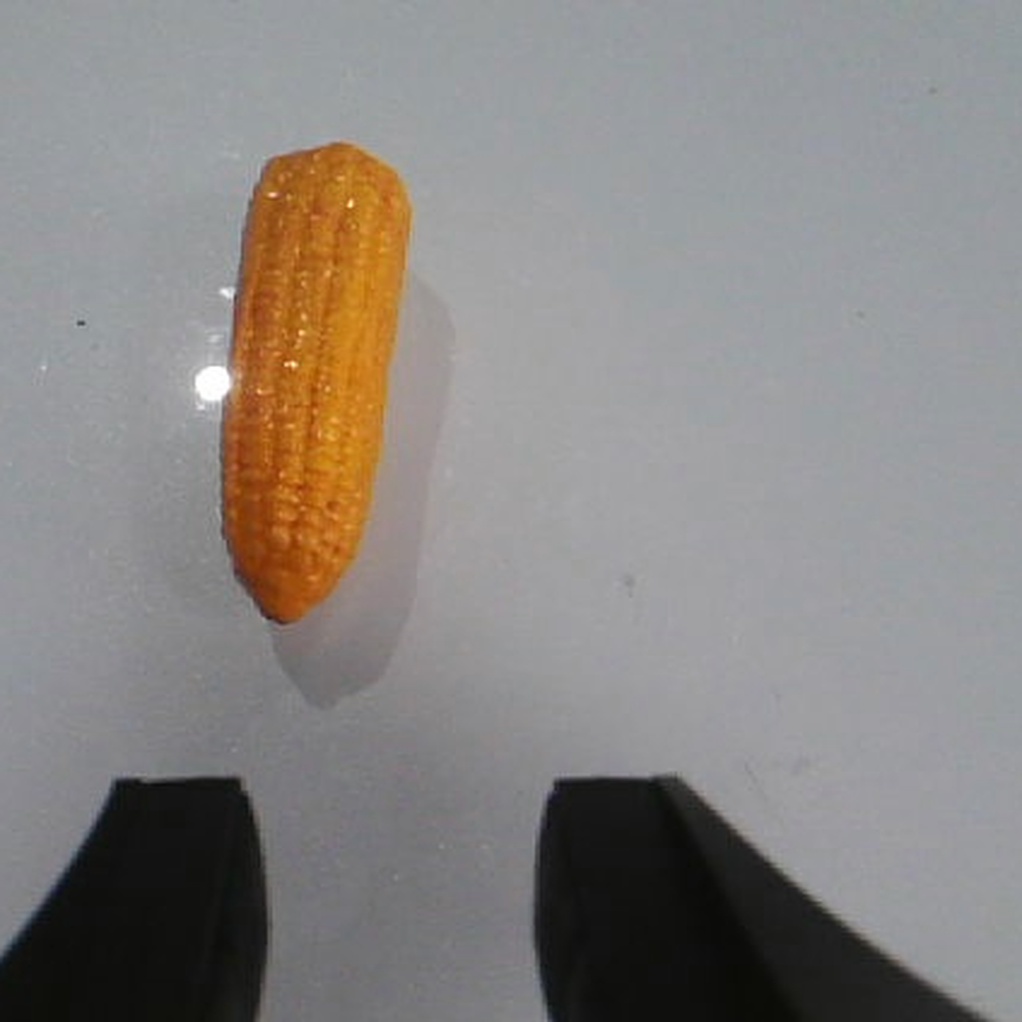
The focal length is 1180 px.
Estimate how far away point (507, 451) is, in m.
0.337
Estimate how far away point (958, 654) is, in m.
0.303
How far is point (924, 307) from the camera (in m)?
0.341
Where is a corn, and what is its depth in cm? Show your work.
Location: (326, 227)
Opposite edges: (275, 620), (338, 142)
Span in the image = √((338 − 275)² + (620 − 142)²) = 482 px
True span ≈ 13.5 cm
Depth = focal length × true span ÷ span in the image = 1180 × 13.5 ÷ 482 = 33.0 cm
